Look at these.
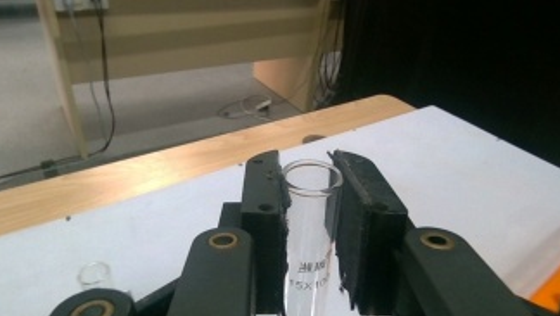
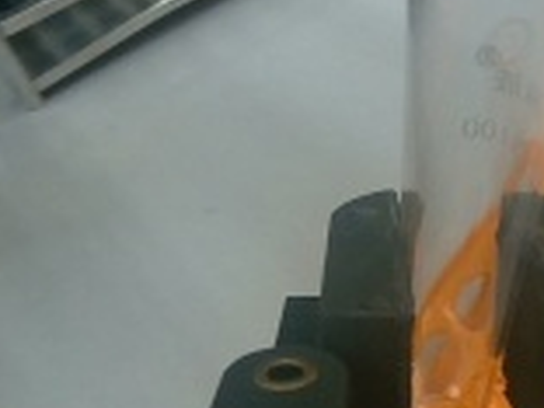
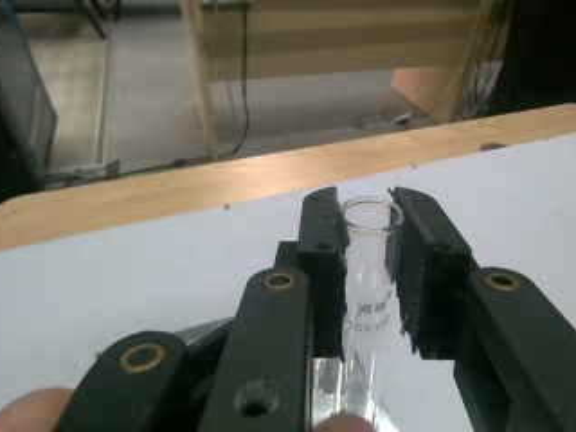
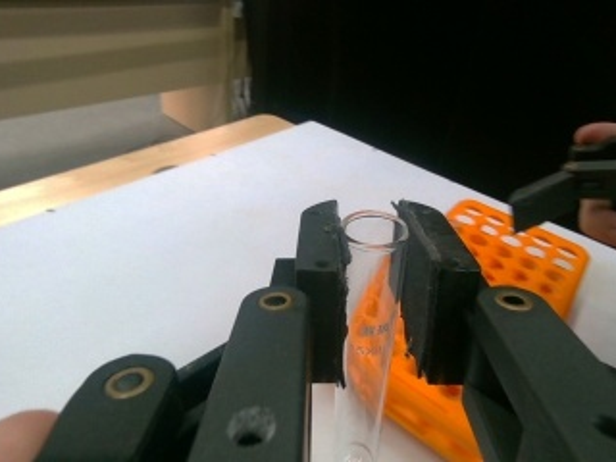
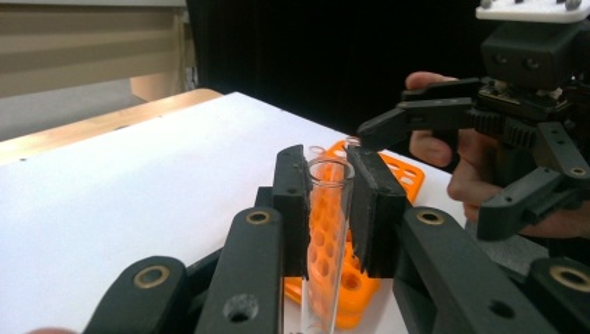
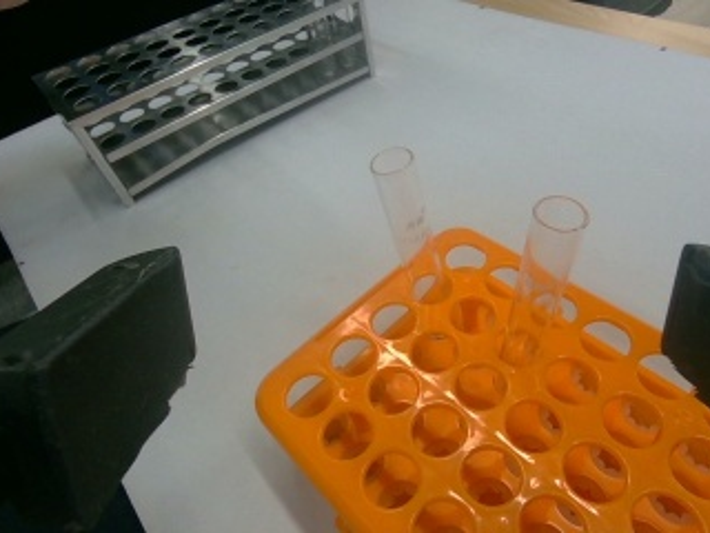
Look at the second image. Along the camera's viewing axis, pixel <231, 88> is 35 centimeters out.
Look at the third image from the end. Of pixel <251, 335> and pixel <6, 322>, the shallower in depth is pixel <251, 335>.
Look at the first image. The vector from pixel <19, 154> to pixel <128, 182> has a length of 148 centimeters.
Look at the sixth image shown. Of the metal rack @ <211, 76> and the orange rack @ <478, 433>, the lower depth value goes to the orange rack.
